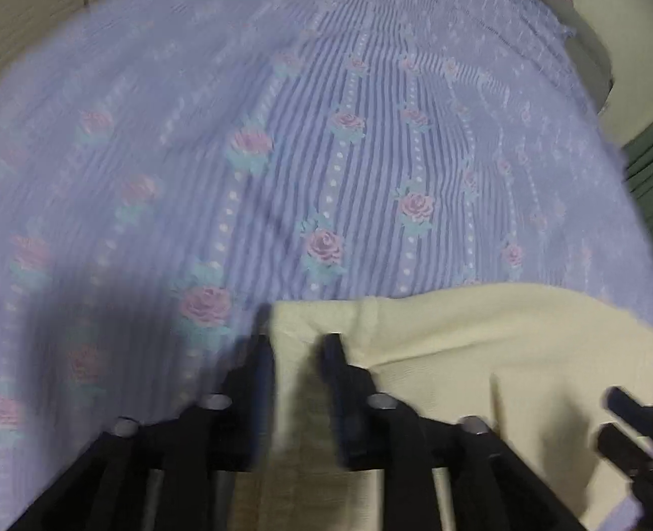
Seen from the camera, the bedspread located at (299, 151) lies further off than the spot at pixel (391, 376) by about 27 millimetres.
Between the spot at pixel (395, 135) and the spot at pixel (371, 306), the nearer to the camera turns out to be the spot at pixel (371, 306).
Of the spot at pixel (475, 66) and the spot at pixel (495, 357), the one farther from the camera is the spot at pixel (475, 66).
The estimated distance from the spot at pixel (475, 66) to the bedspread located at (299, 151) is 337 millimetres.
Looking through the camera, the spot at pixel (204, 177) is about 124 millimetres away.
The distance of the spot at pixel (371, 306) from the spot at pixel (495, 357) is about 78 millimetres.
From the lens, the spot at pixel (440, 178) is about 177 millimetres away.
